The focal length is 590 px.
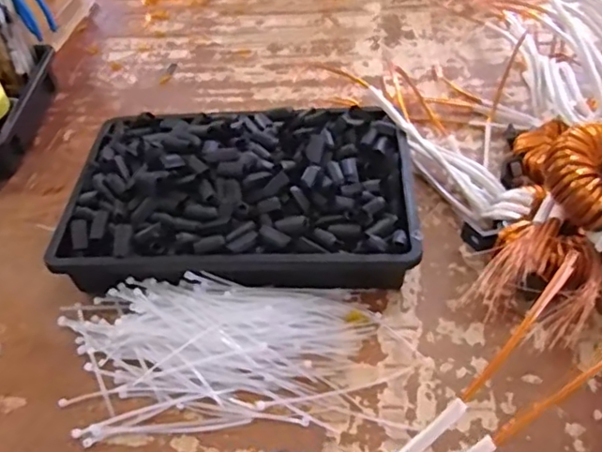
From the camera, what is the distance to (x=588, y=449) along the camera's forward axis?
1.563 ft

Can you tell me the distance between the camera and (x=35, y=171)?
0.773 m

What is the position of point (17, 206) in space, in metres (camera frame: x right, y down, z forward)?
(-0.347, -0.024, 0.721)

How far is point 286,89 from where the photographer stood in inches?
33.37

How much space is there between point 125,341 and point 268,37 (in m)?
0.592

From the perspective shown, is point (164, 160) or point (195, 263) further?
point (164, 160)

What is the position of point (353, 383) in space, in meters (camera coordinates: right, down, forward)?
(0.048, 0.142, 0.531)

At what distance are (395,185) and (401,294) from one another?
0.117 meters

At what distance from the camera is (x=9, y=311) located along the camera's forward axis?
60.8 cm

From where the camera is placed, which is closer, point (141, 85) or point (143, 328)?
point (143, 328)

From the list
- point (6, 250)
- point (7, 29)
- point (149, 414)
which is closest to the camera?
point (149, 414)

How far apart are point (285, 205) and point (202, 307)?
130 mm

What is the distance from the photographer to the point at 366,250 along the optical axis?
0.558 meters

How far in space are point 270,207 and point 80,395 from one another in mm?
249

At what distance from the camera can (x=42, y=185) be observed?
754 millimetres

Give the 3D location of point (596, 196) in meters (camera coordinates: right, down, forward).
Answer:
(0.258, -0.026, 0.513)

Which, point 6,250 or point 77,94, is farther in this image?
point 77,94

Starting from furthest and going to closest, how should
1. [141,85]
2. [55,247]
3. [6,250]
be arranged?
[141,85], [6,250], [55,247]

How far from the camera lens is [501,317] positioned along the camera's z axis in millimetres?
566

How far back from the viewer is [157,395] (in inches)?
20.80

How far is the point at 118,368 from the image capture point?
552 millimetres

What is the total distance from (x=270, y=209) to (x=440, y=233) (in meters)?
0.196

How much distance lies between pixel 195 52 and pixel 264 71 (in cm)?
13.7
